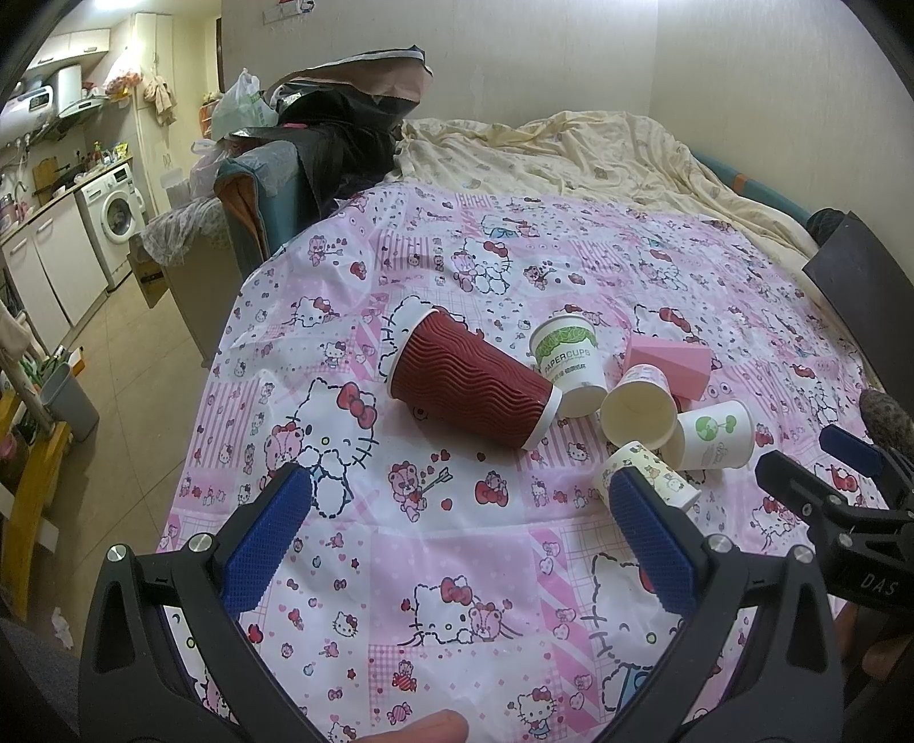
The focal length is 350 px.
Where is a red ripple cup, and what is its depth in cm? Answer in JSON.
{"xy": [470, 380], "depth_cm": 26.6}
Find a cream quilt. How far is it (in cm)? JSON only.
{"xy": [600, 154], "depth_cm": 112.5}
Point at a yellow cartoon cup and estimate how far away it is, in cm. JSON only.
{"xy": [656, 474], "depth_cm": 21.8}
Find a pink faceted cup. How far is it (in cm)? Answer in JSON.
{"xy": [669, 365], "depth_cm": 32.3}
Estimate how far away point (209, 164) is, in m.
0.573
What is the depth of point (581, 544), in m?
0.237
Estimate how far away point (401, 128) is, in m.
1.221
